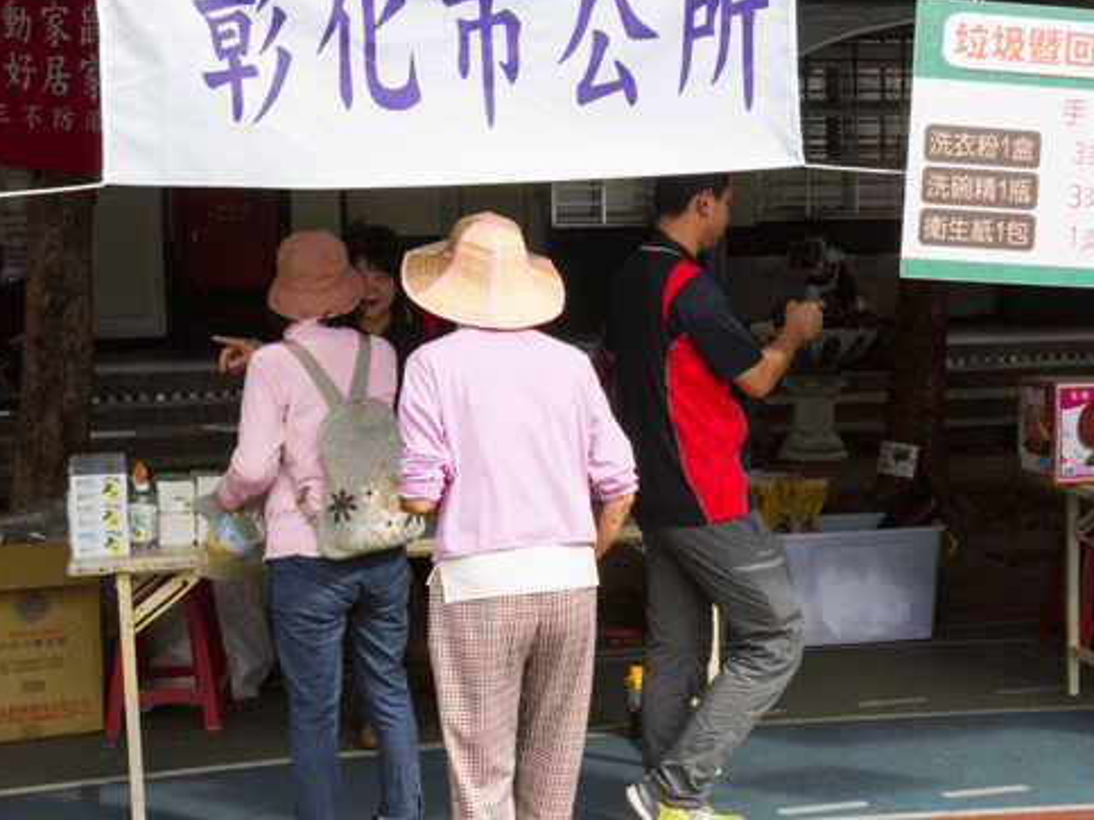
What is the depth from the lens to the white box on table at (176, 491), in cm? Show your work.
Edge pixels: (157, 493), (195, 493)
Real size across the view ≈ 11.5 cm
Size in the image = 195 - 157 = 38 px
Focal length ≈ 1390 px
Distance = focal length * real size / size in the image = 1390 * 11.5 / 38 = 420.7 cm
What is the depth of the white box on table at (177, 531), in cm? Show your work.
Edge pixels: (157, 528), (196, 528)
Real size across the view ≈ 11.8 cm
Size in the image = 196 - 157 = 39 px
Distance = focal length * real size / size in the image = 1390 * 11.8 / 39 = 420.6 cm
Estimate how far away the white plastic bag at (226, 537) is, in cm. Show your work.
Edge pixels: (211, 494), (211, 580)
Real size across the view ≈ 23.5 cm
Size in the image = 580 - 494 = 86 px
Distance = focal length * real size / size in the image = 1390 * 23.5 / 86 = 379.8 cm
